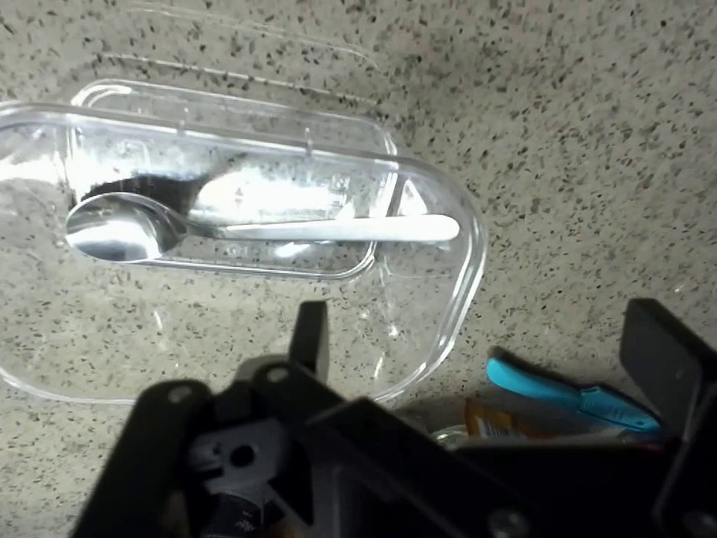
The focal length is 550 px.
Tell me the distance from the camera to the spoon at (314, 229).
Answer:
Roughly 292 millimetres from the viewpoint.
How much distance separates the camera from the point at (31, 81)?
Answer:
I'd estimate 235 millimetres.
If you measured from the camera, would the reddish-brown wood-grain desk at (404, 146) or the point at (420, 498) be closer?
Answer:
I don't see the reddish-brown wood-grain desk anywhere in the frame.
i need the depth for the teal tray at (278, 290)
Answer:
There isn't a teal tray in this view.
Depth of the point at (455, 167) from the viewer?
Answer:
Looks like 286 millimetres.
